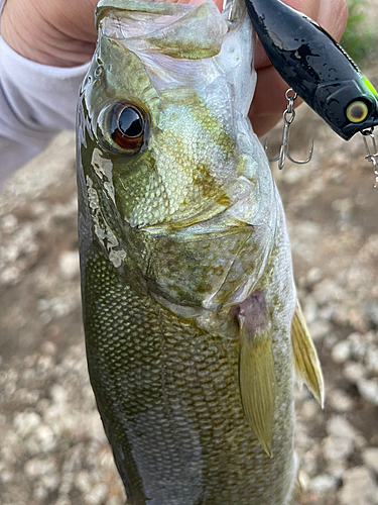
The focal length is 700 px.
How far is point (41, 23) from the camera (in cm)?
49.8
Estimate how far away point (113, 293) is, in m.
0.37
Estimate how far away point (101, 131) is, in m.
0.33
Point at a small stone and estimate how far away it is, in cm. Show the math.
Location: (337, 447)
Endpoints: (323, 447), (353, 447)
Size in the image = 353 - 323 = 30 px
True size: about 2.5 cm
Depth = focal length * true size / size in the image = 700 * 2.5 / 30 = 58.3 cm
